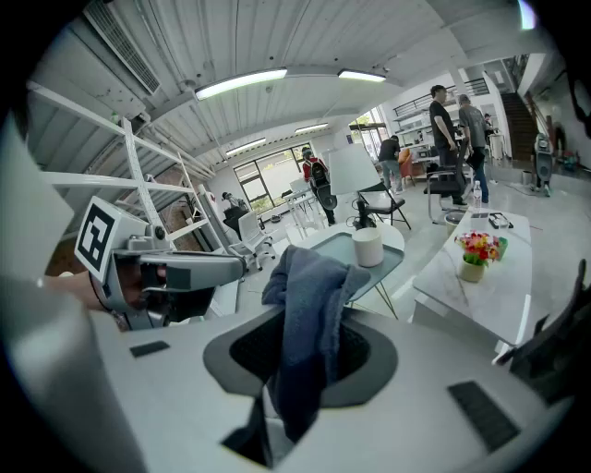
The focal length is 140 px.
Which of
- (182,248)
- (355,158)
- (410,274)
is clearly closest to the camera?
(355,158)

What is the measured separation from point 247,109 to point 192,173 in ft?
7.791

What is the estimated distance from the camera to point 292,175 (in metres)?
4.961

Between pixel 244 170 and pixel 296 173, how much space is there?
1.947 metres

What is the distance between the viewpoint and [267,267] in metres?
2.102

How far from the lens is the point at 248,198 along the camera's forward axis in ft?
16.084

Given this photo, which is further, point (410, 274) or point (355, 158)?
point (410, 274)

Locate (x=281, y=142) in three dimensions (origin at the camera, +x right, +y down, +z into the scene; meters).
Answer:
(-0.670, -3.413, 4.623)

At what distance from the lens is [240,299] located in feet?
5.102

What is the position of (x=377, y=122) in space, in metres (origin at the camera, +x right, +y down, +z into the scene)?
(2.701, -3.895, 3.696)

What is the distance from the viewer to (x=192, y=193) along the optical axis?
58.59 inches

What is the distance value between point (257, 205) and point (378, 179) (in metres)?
4.983

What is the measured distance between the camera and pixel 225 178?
4.601 metres

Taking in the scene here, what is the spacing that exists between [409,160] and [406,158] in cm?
8.4

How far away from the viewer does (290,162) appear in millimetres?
4866

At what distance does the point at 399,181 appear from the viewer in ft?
8.812

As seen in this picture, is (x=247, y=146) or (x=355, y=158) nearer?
(x=355, y=158)

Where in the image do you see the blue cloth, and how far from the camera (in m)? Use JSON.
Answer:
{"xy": [308, 314], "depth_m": 0.078}
